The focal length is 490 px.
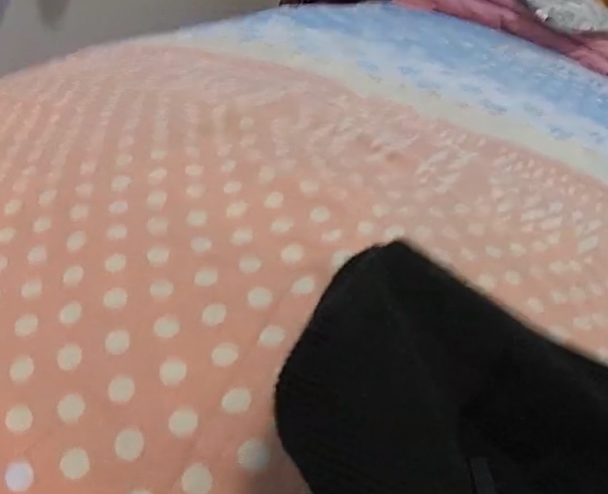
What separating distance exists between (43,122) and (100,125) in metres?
0.050

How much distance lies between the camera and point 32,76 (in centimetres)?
40.3

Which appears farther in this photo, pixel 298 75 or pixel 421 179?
pixel 298 75

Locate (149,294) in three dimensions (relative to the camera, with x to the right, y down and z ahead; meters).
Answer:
(-0.060, 0.016, 0.179)

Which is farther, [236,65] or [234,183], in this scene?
[236,65]

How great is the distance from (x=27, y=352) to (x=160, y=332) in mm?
51

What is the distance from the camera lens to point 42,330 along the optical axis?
159 mm

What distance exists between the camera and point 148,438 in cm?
13.3

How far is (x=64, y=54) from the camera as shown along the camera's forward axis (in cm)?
118.5

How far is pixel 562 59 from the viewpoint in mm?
1040

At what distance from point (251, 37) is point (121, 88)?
0.247 meters

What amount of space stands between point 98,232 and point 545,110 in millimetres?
490

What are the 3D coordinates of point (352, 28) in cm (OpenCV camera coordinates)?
(5.7, -33.8, 69.3)

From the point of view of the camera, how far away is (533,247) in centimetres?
25.0

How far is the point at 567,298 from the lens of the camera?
214 millimetres

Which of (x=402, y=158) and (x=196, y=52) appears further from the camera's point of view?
(x=196, y=52)

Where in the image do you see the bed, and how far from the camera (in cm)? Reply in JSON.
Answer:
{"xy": [25, 300], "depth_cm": 16.8}

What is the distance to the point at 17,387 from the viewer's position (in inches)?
5.43
